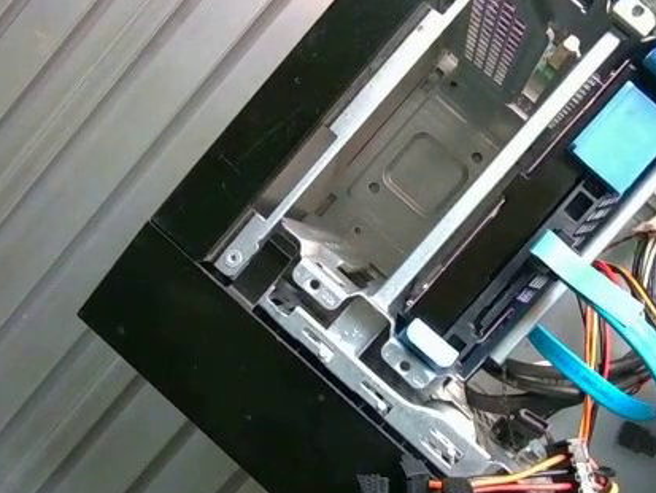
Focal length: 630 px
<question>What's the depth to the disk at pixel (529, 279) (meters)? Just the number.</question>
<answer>0.184</answer>
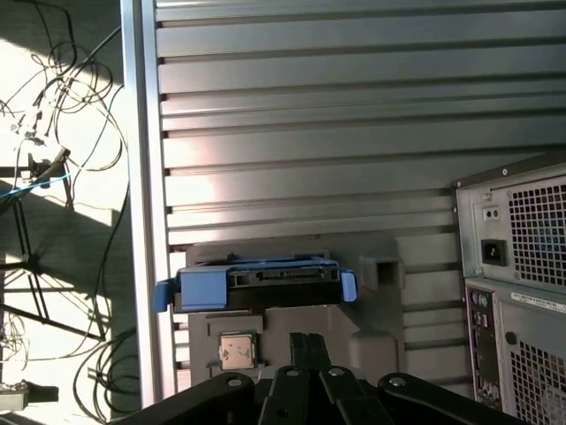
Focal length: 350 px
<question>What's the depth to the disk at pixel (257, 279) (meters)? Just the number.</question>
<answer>0.208</answer>
